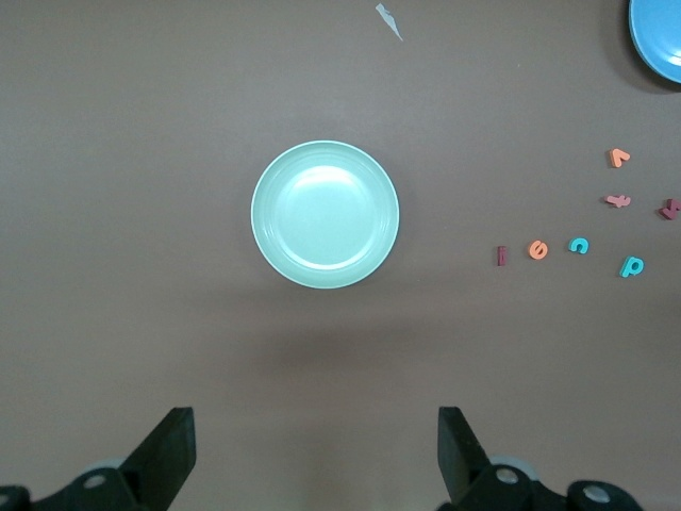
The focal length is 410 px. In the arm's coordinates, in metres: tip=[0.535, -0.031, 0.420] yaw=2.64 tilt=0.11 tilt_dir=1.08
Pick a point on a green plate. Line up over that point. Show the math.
Green plate: at (325, 230)
Where the gripper would land: (336, 246)
Gap right in the picture ~ -0.015 m
Gap up in the picture ~ 0.021 m
Picture right, in the arm's axes = (cos(yaw), sin(yaw)) = (cos(2.64), sin(2.64)) = (-0.877, 0.481)
Picture up, in the arm's axes = (-sin(yaw), cos(yaw)) = (-0.481, -0.877)
Move = gap right * picture right + gap up * picture up = -0.015 * (-0.877, 0.481) + 0.021 * (-0.481, -0.877) = (0.003, -0.026) m
Goal = tip + move = (0.535, -0.031) + (0.003, -0.026) = (0.538, -0.057) m
Length of the move = sqrt(0.003**2 + (-0.026)**2) = 0.026 m
Lined up before the move (within 0.02 m)? 0.026 >= 0.02, so no
